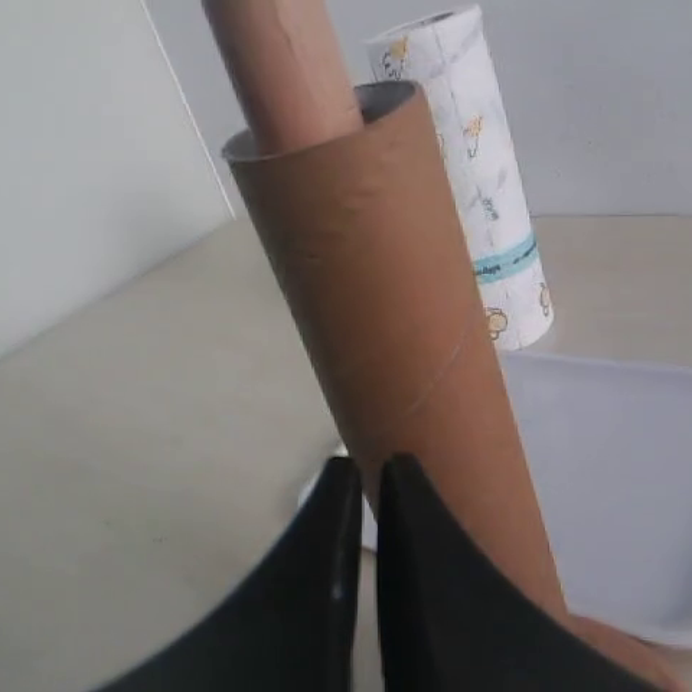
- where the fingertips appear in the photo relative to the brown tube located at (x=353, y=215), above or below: below
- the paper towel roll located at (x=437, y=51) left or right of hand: right
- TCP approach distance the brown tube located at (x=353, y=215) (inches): 2.1
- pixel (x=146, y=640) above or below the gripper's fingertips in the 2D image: below
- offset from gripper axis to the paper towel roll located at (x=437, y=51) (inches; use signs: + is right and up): +1.8, +2.8
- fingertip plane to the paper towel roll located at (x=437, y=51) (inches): 15.5
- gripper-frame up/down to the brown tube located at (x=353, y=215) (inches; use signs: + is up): +1.5
